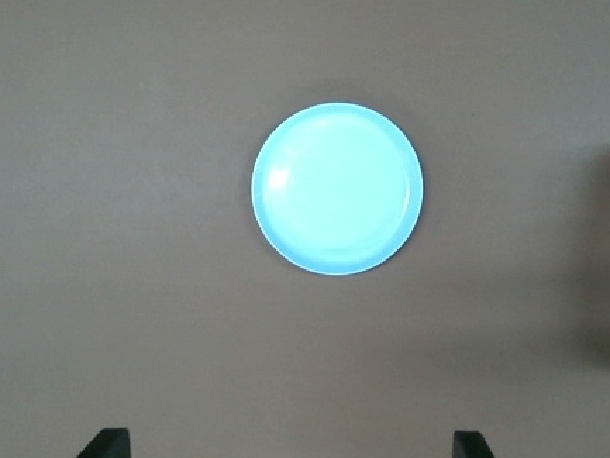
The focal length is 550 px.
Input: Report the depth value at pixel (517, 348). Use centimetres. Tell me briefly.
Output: Pixel (517, 348) sits 60.3 centimetres from the camera.
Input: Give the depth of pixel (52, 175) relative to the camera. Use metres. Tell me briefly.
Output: From where the picture was taken, pixel (52, 175) is about 0.633 metres away.
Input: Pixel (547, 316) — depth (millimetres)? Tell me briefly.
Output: Seen from the camera, pixel (547, 316) lies at a depth of 600 millimetres.
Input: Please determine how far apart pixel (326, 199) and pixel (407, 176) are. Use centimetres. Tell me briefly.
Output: The distance from pixel (326, 199) to pixel (407, 176) is 9.3 centimetres.
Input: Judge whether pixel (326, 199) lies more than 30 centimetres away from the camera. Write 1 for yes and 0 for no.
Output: 1
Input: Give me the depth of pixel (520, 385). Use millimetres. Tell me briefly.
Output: The camera sees pixel (520, 385) at a depth of 604 millimetres.
